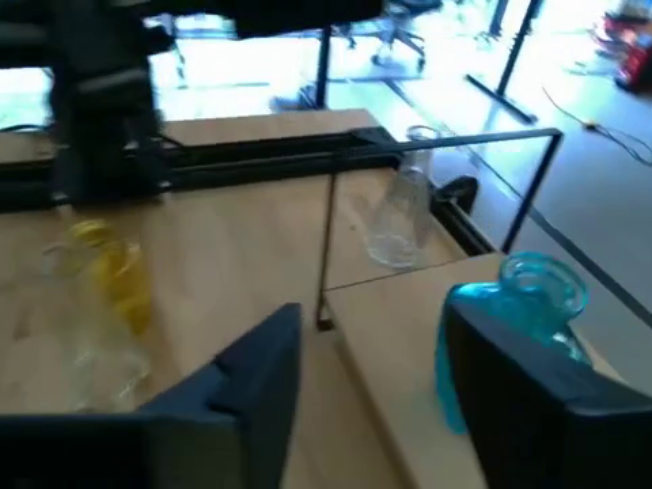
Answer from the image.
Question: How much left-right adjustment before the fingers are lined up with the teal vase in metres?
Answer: right by 0.101

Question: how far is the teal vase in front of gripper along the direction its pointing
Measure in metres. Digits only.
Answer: 0.118

